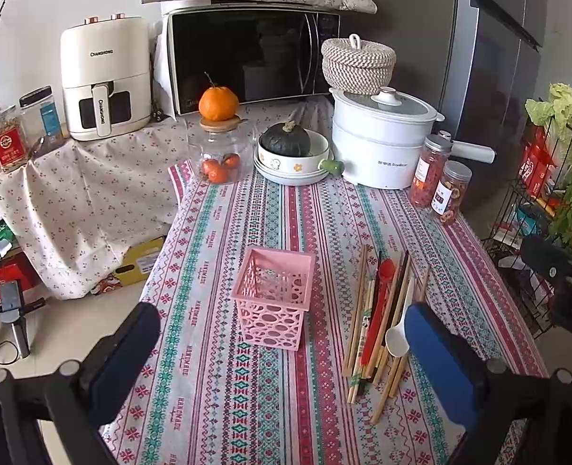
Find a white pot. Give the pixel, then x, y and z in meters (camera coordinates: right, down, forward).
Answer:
[382,142], at (0.187, -0.172, 0.525)

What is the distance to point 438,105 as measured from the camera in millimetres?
672

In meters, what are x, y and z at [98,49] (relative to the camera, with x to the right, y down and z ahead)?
(-0.410, -0.397, 0.444)

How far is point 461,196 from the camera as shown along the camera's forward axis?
486mm

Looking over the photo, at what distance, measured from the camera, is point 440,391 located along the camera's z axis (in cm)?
7.4

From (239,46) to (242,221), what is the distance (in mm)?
412

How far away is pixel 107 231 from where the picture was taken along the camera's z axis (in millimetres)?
666

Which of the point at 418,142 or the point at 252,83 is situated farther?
the point at 252,83

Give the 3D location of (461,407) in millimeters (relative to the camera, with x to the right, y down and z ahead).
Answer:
(51, 51, 61)

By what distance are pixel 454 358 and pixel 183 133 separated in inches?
28.94

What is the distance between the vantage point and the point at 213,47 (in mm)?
538

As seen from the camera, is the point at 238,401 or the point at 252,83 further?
the point at 252,83

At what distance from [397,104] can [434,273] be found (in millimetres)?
355

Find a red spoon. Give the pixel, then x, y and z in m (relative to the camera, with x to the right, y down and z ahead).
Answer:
(383,284), at (0.144, 0.077, 0.410)

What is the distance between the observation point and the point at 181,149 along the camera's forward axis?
69.5 cm

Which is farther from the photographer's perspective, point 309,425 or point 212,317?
point 212,317

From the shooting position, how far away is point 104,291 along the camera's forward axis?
28.61 inches

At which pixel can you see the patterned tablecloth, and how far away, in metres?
(246, 421), 0.264 metres

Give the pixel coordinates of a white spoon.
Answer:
[400,336]

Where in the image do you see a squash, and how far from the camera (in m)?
(291, 151), 0.562 m

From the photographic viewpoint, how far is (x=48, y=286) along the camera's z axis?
0.63m

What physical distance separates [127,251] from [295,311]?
556 millimetres

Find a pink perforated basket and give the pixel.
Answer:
(274, 298)
